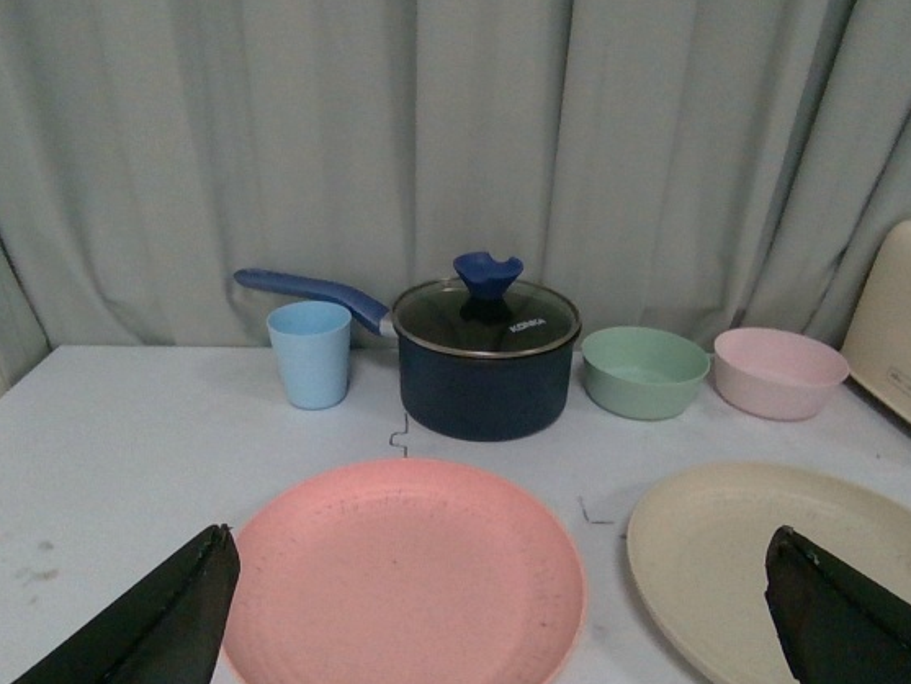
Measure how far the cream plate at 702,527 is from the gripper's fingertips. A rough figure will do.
42 cm.

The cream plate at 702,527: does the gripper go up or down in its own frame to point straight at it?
Down.

